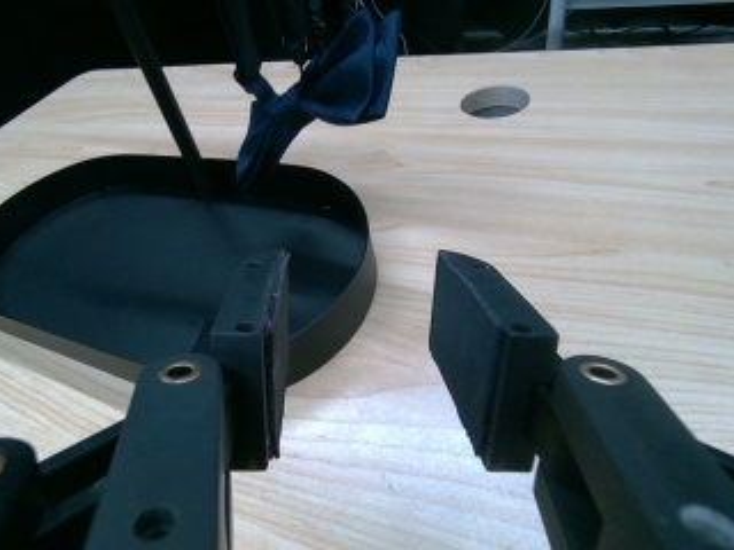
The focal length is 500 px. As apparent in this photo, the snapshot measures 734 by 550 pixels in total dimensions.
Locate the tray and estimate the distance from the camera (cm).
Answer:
[122, 264], 31.6 cm

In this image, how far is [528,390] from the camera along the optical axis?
7.7 cm

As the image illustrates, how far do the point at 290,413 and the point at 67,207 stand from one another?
28.5 centimetres

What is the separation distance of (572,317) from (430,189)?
12.4cm

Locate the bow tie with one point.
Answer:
(340, 79)

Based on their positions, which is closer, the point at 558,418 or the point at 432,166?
the point at 558,418

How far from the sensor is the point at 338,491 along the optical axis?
0.642 feet

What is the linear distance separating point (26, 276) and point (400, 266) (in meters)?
0.261

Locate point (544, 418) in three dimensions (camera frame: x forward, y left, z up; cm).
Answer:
(7.5, -2.6, -2.1)

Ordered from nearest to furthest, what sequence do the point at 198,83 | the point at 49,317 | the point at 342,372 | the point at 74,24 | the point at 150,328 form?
the point at 342,372
the point at 150,328
the point at 49,317
the point at 198,83
the point at 74,24

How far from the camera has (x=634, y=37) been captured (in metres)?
1.714

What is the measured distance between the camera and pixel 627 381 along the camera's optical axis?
0.230ft

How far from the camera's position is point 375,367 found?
0.764 ft

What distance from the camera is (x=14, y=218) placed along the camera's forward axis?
0.355 m

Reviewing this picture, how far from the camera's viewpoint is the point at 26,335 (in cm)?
27.2

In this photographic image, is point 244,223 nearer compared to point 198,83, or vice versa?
point 244,223

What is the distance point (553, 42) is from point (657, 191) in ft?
4.450

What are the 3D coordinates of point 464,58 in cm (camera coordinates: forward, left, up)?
(44.5, -8.4, 19.0)

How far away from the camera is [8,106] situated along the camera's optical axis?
113.1 centimetres
